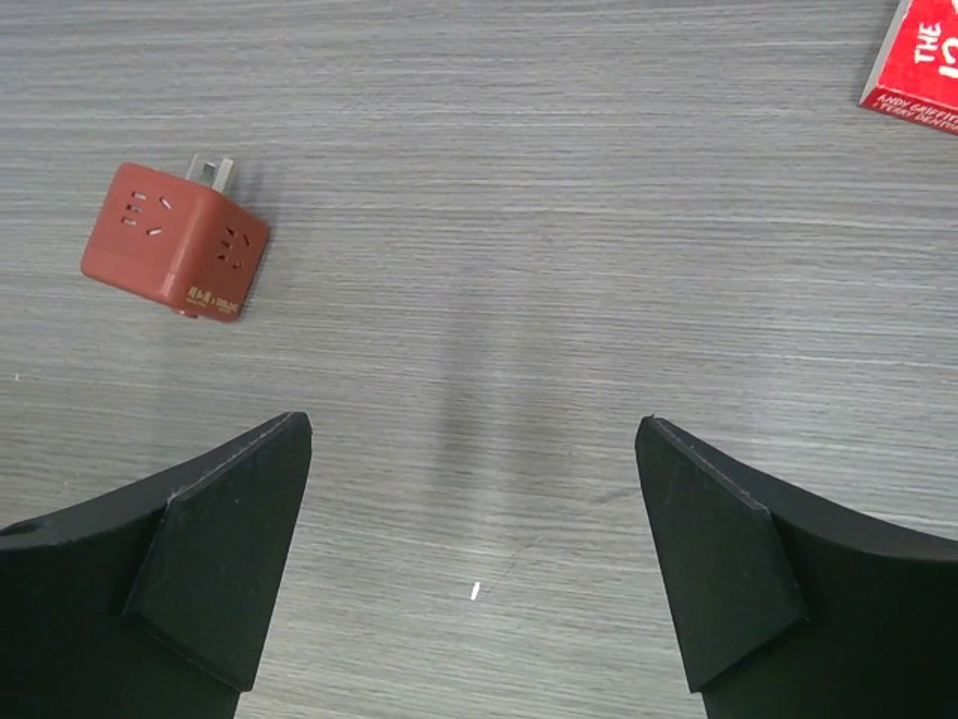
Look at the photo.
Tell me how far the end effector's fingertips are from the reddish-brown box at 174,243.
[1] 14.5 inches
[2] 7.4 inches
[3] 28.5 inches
[2]
